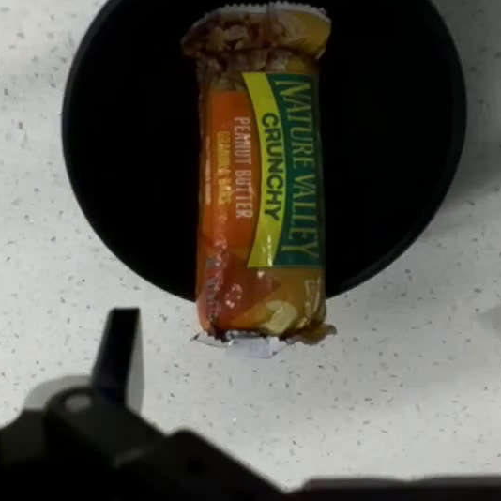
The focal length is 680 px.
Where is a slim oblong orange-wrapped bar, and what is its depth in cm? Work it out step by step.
Position in the image: (255, 44)
Opposite edges: (254, 334), (256, 5)
Apparent span = sqrt((256 - 254)^2 + (334 - 5)^2) = 329 px
Physical span ≈ 10.9 cm
Depth = focal length * physical span / apparent span = 680 * 10.9 / 329 = 22.5 cm
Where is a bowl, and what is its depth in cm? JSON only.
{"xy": [393, 96], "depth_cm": 23.1}
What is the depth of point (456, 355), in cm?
32.5
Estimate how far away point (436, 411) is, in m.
0.343
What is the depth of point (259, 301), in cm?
21.2
